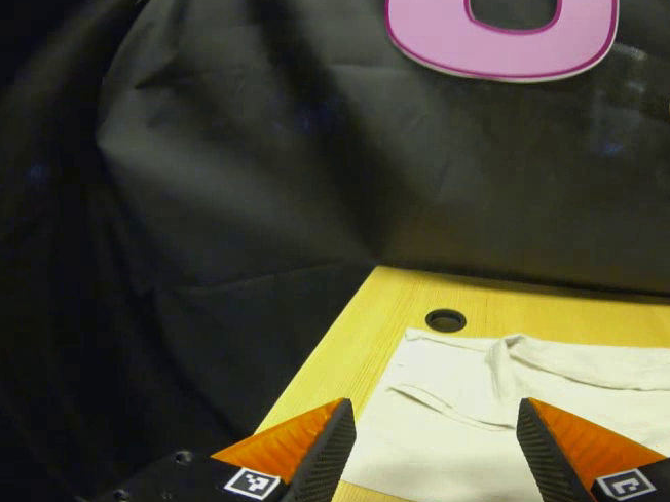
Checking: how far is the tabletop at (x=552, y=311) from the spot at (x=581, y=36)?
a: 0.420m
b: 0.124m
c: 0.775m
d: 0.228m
a
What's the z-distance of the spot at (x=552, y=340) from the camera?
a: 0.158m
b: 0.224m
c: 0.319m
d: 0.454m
c
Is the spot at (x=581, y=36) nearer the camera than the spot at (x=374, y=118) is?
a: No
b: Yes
b
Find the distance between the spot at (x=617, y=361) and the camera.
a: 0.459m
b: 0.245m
b
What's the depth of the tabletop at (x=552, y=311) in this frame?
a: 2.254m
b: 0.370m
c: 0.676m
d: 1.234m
b
